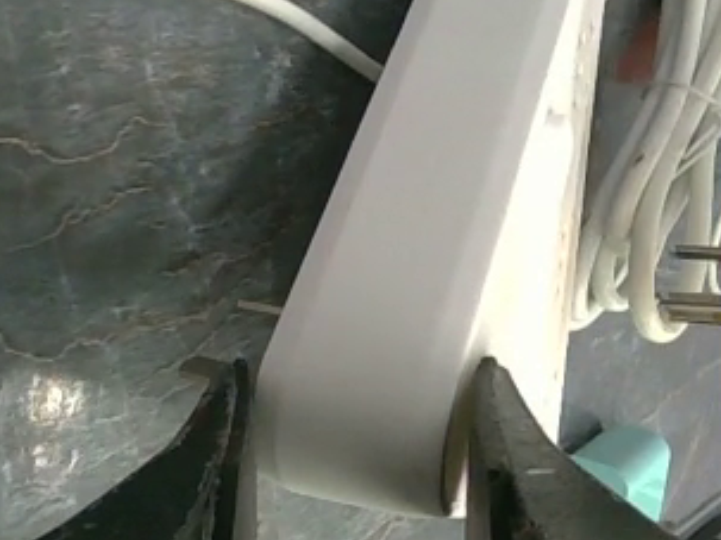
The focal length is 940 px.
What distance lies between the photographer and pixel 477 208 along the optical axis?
14.7cm

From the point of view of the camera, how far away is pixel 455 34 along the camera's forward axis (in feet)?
0.547

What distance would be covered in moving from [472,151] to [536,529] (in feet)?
0.264

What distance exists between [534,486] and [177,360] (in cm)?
9.3

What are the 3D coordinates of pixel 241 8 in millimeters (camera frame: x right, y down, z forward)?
(-21, -47, 168)

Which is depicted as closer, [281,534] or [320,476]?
[320,476]

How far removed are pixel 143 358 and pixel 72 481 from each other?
0.024 meters

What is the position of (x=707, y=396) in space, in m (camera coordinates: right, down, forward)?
(0.180, 0.066, 0.479)

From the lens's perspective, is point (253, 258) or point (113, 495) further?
point (253, 258)

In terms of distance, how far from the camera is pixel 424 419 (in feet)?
0.426

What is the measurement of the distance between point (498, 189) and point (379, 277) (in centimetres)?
2.5

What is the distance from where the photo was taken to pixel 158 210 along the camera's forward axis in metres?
0.162

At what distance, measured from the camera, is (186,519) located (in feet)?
0.289

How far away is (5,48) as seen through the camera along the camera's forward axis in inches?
5.26

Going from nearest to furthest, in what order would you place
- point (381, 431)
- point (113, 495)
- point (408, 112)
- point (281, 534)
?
1. point (113, 495)
2. point (381, 431)
3. point (408, 112)
4. point (281, 534)

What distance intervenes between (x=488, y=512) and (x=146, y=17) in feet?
0.310

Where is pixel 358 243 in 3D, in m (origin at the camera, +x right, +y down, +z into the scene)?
(0.000, -0.004, 0.144)

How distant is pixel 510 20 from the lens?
0.551ft

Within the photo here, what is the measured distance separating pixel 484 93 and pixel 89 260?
0.234ft

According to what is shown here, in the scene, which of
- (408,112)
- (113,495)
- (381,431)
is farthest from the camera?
(408,112)

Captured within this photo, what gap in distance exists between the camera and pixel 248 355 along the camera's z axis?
0.189 meters

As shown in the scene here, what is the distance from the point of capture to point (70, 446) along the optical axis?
15.7 centimetres

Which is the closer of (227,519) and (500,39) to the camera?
(227,519)
